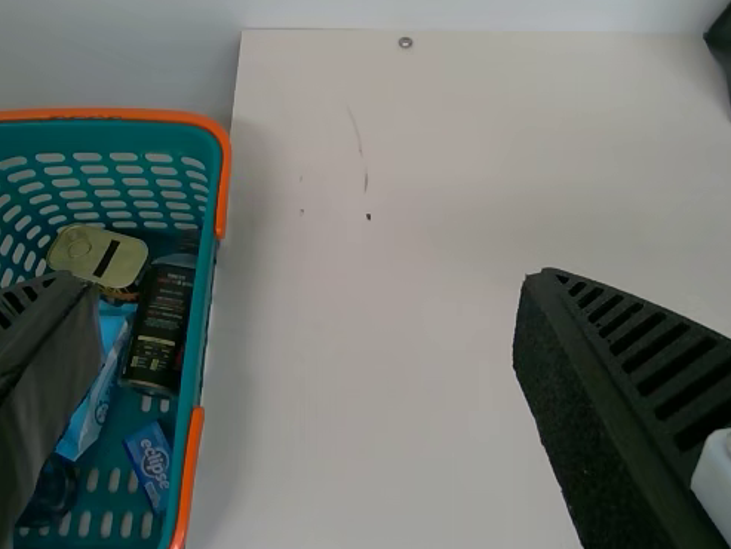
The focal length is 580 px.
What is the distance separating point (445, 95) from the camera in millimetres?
555

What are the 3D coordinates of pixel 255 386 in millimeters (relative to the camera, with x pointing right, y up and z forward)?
(-83, -84, 440)

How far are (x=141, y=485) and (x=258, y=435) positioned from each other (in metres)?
0.18

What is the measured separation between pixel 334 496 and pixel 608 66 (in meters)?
0.48

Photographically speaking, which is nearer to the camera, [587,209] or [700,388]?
[700,388]

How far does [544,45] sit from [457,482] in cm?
43.4

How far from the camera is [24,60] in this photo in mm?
604

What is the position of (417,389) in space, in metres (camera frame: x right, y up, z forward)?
(0.039, -0.086, 0.444)

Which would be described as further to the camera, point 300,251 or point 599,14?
point 599,14

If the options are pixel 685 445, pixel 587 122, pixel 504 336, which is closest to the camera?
pixel 685 445

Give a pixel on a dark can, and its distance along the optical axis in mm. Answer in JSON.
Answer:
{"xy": [157, 322], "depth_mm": 530}

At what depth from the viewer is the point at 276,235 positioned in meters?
0.49

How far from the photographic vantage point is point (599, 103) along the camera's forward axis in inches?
21.98

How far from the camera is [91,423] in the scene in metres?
0.52

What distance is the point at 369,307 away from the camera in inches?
18.44

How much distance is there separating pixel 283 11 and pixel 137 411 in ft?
1.38

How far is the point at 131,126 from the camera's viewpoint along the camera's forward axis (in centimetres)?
48.5

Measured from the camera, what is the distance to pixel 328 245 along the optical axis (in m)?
0.49
